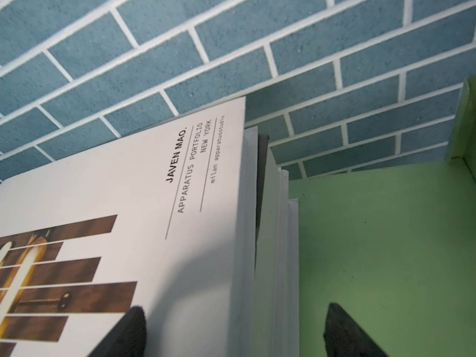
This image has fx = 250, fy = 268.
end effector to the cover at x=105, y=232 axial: 5.8 centimeters
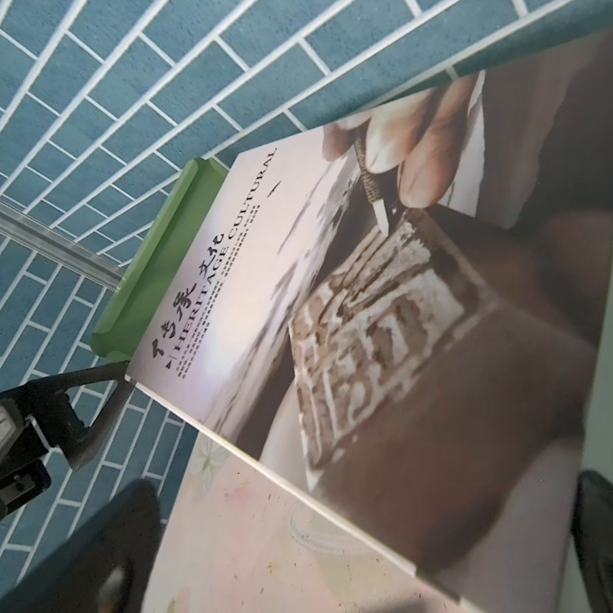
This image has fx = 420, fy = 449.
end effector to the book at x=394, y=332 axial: 5.1 centimeters
